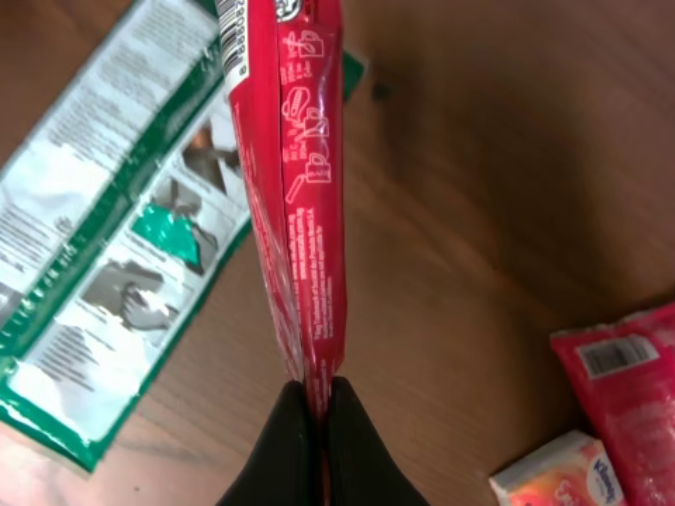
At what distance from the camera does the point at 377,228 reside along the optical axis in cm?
30.2

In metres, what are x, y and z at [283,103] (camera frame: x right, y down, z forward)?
(-0.010, -0.026, 0.079)

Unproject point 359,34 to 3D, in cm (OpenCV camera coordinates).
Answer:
(1.4, -14.6, 30.4)

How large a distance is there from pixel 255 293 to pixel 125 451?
0.394ft

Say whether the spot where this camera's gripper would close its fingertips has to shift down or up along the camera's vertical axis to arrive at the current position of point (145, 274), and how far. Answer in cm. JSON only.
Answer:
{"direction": "up", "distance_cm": 2.2}

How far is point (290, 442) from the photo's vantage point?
0.068 meters

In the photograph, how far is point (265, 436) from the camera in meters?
0.070

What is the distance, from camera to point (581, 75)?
0.344 metres

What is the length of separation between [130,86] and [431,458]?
30.0 cm

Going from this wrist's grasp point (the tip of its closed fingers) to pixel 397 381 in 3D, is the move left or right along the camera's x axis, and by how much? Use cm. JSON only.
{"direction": "right", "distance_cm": 4.5}

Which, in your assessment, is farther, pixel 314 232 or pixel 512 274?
pixel 512 274

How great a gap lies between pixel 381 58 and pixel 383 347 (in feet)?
0.632

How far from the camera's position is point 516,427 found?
32.2 cm

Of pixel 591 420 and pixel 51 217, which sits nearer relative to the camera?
pixel 51 217

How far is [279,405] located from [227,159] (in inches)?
8.19

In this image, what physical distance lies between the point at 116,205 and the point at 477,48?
26.3 centimetres

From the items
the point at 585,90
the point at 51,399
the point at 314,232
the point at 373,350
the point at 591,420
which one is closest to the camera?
the point at 314,232

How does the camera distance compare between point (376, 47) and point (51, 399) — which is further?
point (376, 47)

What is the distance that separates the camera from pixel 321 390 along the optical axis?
0.083 meters

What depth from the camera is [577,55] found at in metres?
0.344

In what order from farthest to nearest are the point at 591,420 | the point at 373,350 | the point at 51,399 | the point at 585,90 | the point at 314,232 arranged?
1. the point at 585,90
2. the point at 591,420
3. the point at 373,350
4. the point at 51,399
5. the point at 314,232

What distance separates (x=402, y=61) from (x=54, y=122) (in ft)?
0.727

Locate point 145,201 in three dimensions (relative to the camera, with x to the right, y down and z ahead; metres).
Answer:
(-0.110, -0.029, 0.254)

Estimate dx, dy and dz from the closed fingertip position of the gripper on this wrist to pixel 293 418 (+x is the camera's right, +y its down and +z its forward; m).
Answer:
(-0.001, -0.007, -0.020)

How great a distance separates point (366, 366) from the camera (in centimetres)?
29.8

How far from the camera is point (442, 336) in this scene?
12.25 inches

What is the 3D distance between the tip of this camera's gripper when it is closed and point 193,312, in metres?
0.187
